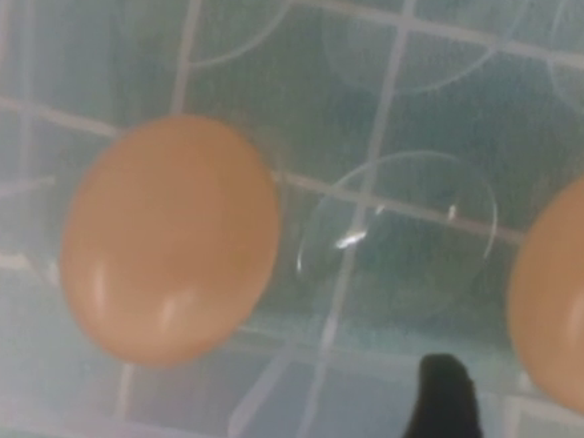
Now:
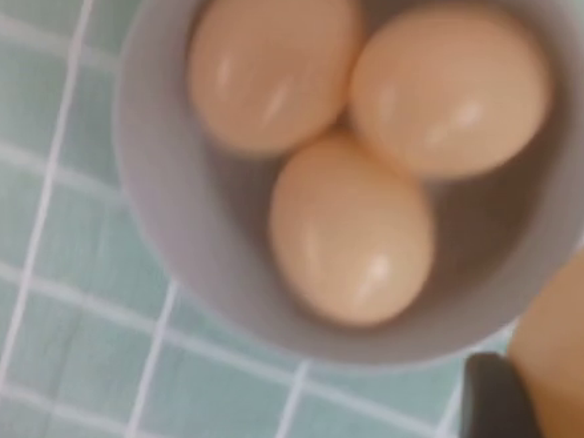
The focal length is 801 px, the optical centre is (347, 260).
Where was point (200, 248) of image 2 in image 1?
out of view
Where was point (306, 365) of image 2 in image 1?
out of view
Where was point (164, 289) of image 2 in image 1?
out of view
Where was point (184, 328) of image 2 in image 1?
out of view
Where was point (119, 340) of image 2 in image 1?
out of view
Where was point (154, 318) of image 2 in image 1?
out of view
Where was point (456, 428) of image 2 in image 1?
out of view
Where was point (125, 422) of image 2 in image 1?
out of view
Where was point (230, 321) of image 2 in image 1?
out of view
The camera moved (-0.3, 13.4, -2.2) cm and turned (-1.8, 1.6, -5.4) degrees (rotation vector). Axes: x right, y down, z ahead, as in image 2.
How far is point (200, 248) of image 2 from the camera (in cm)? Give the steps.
Same point in image 1: out of view, so can't triangulate
Depth ≈ 22.4 cm
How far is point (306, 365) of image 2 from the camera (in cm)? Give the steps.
Same point in image 1: out of view, so can't triangulate
Depth ≈ 26.2 cm
